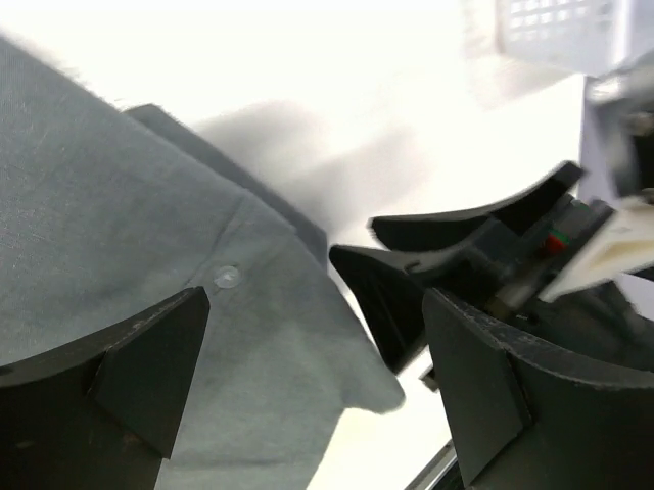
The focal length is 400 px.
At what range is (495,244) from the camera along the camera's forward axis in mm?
136

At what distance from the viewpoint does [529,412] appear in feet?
0.238

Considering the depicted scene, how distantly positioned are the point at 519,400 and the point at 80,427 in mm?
84

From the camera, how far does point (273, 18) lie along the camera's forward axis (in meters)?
0.213

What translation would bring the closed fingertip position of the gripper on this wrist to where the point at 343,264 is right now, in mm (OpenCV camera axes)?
(14, -8, 75)

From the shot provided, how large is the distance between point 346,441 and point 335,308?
186 millimetres

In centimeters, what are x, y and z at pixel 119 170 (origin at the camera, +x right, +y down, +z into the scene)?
(-9.6, -3.6, 18.1)

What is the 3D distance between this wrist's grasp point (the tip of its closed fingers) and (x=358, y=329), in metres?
0.080

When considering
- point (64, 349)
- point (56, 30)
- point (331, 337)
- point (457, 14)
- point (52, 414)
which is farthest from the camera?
point (457, 14)

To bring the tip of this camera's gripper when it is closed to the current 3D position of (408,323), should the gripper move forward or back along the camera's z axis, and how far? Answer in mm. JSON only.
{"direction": "forward", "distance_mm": 44}

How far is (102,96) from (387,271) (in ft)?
0.493

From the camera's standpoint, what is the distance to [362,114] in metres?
0.268

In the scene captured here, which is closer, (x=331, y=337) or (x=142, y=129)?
(x=142, y=129)

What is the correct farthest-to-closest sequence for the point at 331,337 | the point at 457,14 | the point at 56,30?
the point at 457,14, the point at 331,337, the point at 56,30

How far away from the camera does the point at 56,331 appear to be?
183 millimetres

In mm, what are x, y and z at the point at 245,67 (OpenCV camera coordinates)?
(-45, -97, 210)

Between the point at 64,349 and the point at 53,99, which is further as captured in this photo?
the point at 53,99

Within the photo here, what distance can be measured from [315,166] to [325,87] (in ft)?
0.159

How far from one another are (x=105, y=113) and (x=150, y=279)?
0.079m

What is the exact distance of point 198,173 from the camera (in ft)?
0.636

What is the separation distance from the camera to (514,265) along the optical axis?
0.449 feet

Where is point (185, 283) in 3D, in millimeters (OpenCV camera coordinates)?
(-74, 17, 204)

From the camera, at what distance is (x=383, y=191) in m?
0.298

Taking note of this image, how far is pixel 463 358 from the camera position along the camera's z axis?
108 mm

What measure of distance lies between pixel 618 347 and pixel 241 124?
19.8cm

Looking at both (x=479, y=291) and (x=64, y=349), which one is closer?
(x=64, y=349)

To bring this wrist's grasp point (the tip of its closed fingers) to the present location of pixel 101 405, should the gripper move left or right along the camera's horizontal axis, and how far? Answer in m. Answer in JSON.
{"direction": "left", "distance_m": 0.042}
